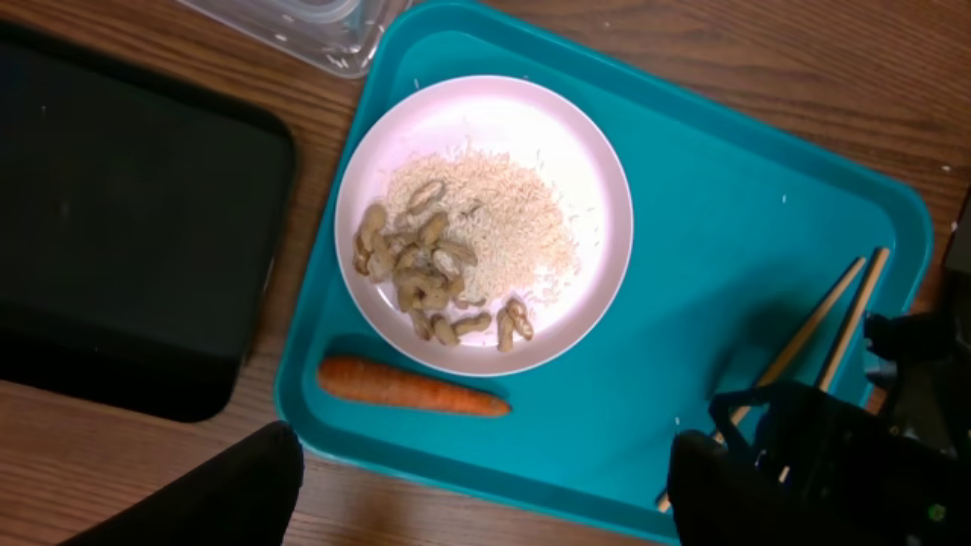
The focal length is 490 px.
**From this vantage point, how far off is the white plate?**
30.8 cm

**Looking at this photo, what's the depth of the carrot?**
30.6 cm

**From this photo, how wide is the white plate?**
18.5 cm

